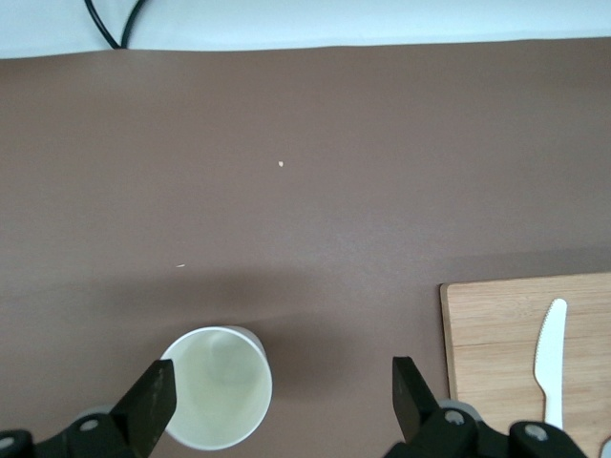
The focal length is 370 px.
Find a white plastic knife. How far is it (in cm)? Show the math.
Position in the image: (552, 359)
Edges: (534, 362), (563, 364)
Apparent span = √((563 - 534)² + (364 - 362)²) = 29 px
Physical span ≈ 2.5 cm
Distance from the camera = focal length × physical span / apparent span = 370 × 2.5 / 29 = 31.9 cm
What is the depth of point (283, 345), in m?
0.320
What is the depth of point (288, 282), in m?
0.327
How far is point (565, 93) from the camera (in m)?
0.360
